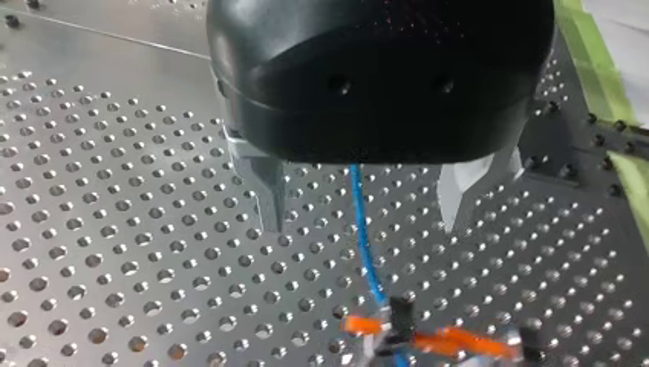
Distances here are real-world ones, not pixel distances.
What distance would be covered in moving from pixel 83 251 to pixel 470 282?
23.3 centimetres

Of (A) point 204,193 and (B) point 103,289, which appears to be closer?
(B) point 103,289

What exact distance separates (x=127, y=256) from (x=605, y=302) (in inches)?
11.84

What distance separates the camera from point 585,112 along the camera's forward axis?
0.440 meters

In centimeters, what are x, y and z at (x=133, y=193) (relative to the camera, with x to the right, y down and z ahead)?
(-12.2, -0.3, 29.1)

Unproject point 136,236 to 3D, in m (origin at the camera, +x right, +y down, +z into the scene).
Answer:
(-0.113, 0.023, 0.274)

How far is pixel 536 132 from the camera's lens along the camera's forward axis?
401mm

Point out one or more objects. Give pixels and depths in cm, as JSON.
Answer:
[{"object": "tabletop", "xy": [115, 153], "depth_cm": 31.1}]

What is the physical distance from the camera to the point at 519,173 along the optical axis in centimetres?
36.8

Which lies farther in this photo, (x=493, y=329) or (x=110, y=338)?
(x=493, y=329)

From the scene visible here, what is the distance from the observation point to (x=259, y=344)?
247 millimetres

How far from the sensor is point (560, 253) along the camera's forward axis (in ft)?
1.071

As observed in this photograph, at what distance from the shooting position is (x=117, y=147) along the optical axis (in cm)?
31.1

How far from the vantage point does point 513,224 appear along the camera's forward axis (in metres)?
0.335

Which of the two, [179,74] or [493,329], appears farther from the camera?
[179,74]

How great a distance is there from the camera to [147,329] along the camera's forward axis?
0.793ft

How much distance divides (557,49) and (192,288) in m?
0.459

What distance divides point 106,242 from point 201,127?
111 millimetres
